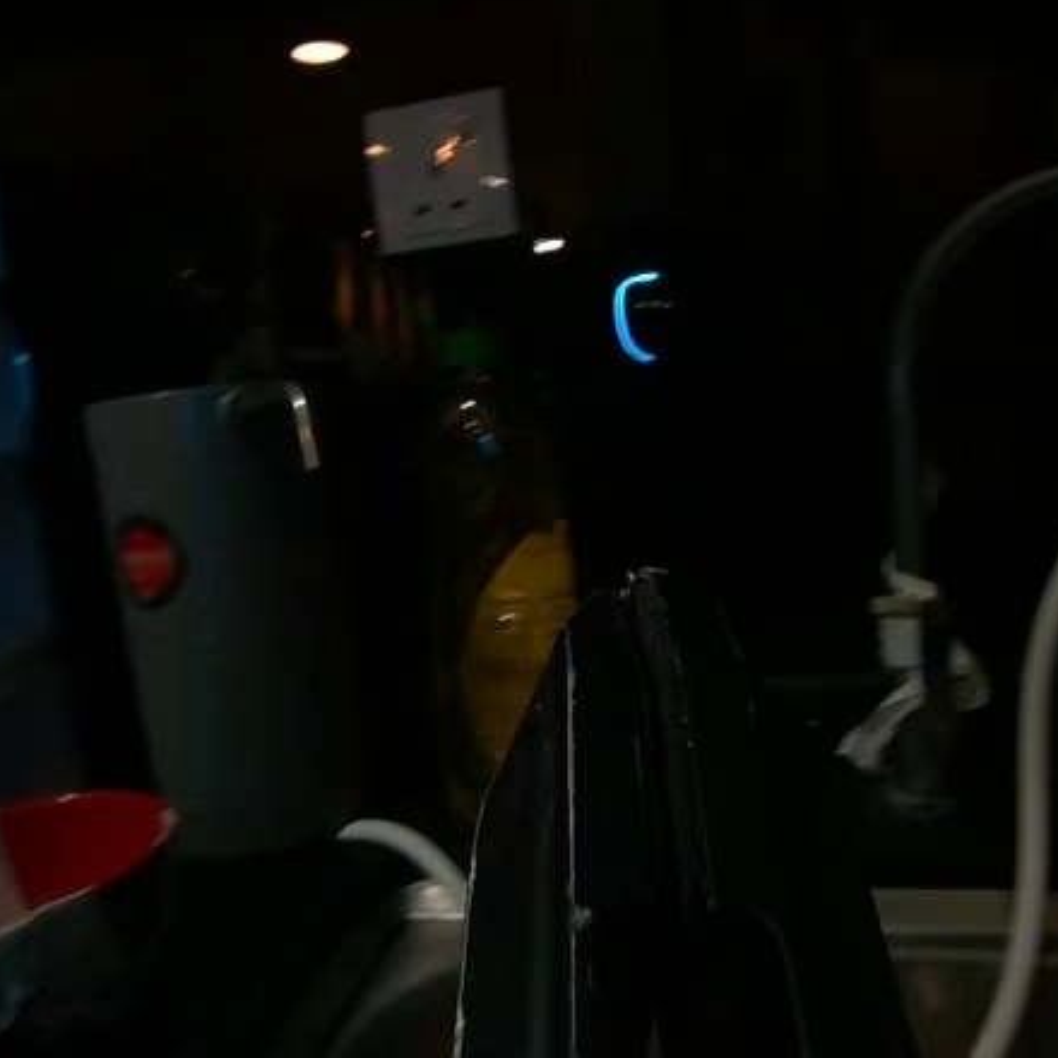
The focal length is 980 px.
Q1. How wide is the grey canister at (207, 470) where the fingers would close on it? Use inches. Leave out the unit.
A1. 4.2

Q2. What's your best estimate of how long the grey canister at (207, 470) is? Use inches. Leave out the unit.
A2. 9.2

